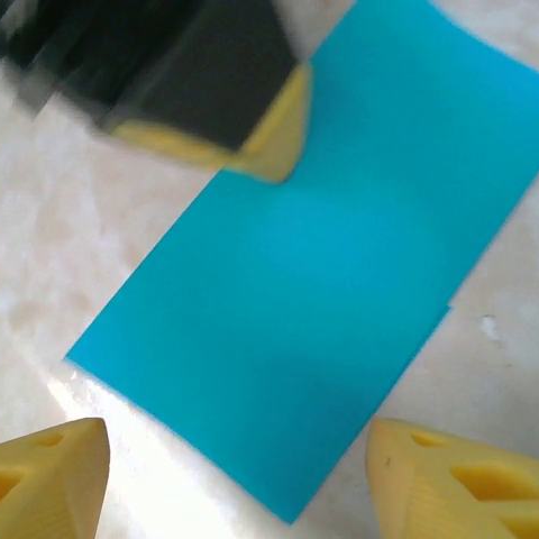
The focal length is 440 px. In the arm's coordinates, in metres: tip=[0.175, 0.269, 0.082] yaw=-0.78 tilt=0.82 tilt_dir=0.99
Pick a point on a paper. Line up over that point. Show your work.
Paper: at (266, 326)
Going straight down, the gripper lands at: (277, 437)
Gap right in the image ≈ -0.003 m
Gap up in the image ≈ 0.040 m
Image right, in the arm's axes = (cos(yaw), sin(yaw)) = (cos(-0.78), sin(-0.78)) = (0.711, -0.703)
Image up, in the arm's axes = (-sin(yaw), cos(yaw)) = (0.703, 0.711)
Move = gap right × image right + gap up × image up = -0.003 × (0.711, -0.703) + 0.040 × (0.703, 0.711) = (0.026, 0.031) m
Target = tip + move = (0.175, 0.269) + (0.026, 0.031) = (0.201, 0.300) m
Length of the move = √(0.026² + 0.031²) = 0.040 m
Lined up before moving (within 0.02 m)? 0.040 ≥ 0.02, so no
